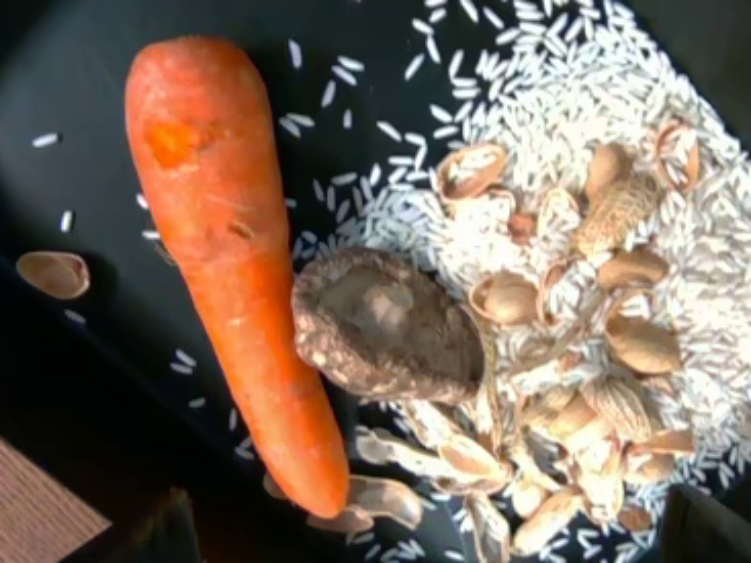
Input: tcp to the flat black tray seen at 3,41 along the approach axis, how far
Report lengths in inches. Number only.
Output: 4.1
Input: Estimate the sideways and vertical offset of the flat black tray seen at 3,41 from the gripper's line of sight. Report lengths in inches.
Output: left by 4.2, up by 2.2
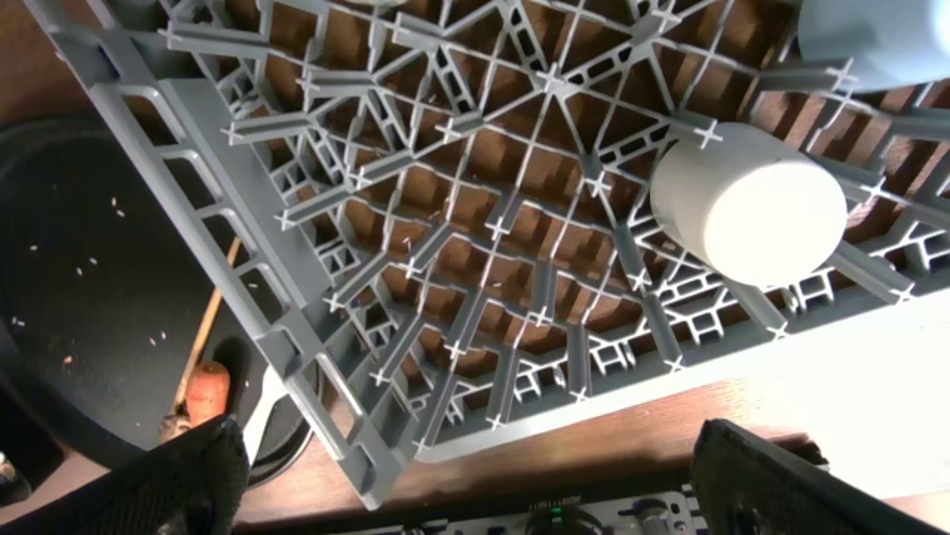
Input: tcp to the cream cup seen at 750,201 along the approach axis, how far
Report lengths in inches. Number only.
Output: 5.0
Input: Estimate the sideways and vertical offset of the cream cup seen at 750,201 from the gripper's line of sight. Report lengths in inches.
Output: right by 4.7, up by 0.5
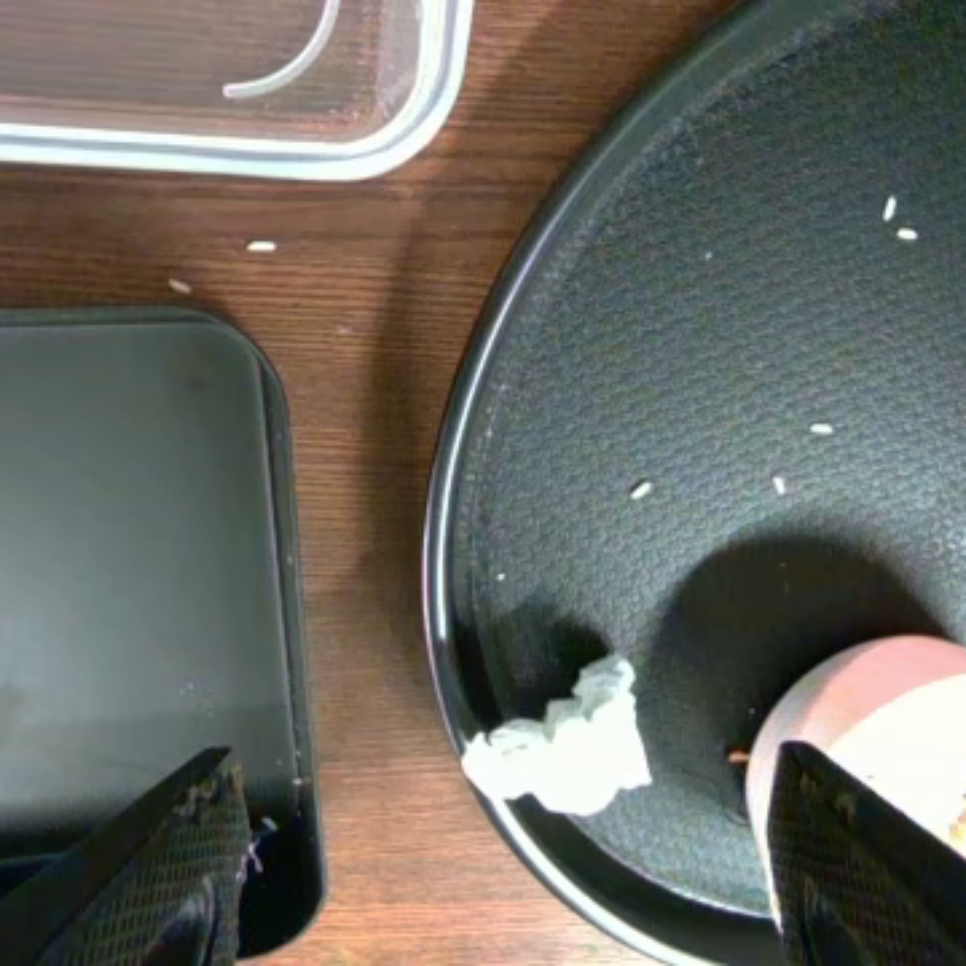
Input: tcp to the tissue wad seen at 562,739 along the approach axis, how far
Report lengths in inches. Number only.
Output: 5.0
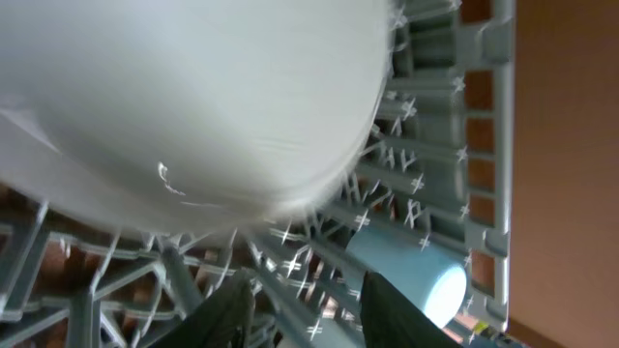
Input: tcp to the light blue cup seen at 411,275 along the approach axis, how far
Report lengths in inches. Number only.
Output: 4.6
